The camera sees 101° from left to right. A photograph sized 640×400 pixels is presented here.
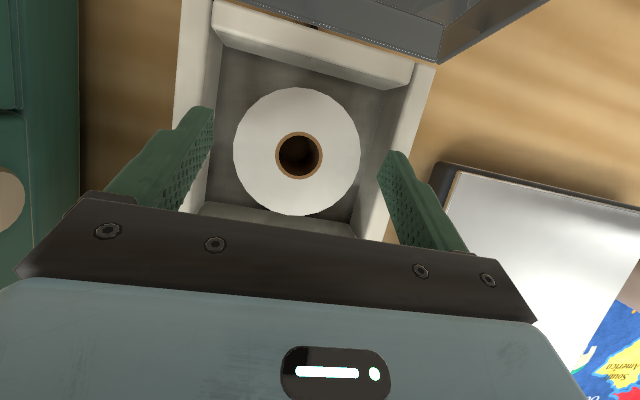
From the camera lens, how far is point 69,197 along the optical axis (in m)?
0.240

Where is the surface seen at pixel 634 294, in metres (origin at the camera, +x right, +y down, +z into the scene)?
(1.555, 0.467, 1.321)

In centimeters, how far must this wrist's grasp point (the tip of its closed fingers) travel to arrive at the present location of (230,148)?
9.2

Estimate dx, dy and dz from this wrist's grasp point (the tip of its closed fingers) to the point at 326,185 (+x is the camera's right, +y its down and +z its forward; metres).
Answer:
(0.013, 0.021, 0.026)

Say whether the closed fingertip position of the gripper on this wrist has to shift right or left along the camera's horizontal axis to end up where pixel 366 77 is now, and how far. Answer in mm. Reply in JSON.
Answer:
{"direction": "right", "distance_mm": 41}

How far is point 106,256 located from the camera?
50 millimetres

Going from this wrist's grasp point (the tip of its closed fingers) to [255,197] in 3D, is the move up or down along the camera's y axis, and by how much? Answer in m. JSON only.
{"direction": "down", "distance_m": 0.029}

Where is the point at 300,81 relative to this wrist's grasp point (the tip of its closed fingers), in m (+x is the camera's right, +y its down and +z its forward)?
(-0.006, -0.062, 0.059)

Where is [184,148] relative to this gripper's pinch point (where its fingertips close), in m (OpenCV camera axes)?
(-0.043, 0.010, -0.047)

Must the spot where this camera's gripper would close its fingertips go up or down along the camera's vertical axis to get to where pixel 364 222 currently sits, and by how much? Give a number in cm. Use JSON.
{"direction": "down", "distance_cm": 4.8}

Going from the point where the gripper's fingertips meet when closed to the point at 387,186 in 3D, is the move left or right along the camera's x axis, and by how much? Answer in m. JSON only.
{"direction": "right", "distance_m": 0.046}

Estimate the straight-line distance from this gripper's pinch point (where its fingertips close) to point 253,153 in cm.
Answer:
3.4

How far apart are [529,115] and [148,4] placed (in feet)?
1.329

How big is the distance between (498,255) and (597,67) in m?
0.245

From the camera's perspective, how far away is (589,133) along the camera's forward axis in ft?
1.085

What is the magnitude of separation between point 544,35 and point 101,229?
0.410 meters

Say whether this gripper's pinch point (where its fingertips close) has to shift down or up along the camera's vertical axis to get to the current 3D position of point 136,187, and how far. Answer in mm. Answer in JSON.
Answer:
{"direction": "down", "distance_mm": 26}

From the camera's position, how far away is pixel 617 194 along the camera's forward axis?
366mm

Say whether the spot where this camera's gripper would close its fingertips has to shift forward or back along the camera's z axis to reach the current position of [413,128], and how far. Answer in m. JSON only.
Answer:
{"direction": "forward", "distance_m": 0.038}

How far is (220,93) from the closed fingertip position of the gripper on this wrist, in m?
0.099
